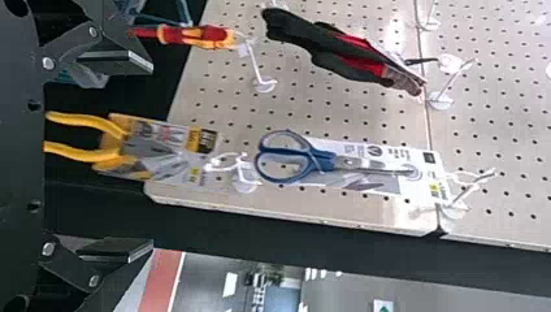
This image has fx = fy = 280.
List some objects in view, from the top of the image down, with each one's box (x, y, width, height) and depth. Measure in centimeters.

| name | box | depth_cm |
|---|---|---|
| metal pegboard | [421, 0, 130, 251] | 43.9 |
| metal pegboard | [147, 0, 290, 235] | 45.1 |
| white plastic hook | [415, 0, 27, 31] | 51.9 |
| black red tool | [263, 8, 163, 88] | 32.9 |
| white plastic hook | [235, 31, 43, 61] | 45.2 |
| white plastic hook | [428, 55, 49, 55] | 44.6 |
| yellow-handled pliers | [43, 112, 130, 58] | 31.2 |
| blue scissors | [255, 130, 160, 53] | 31.2 |
| white plastic hook | [203, 152, 58, 42] | 38.6 |
| white plastic hook | [442, 168, 54, 52] | 37.9 |

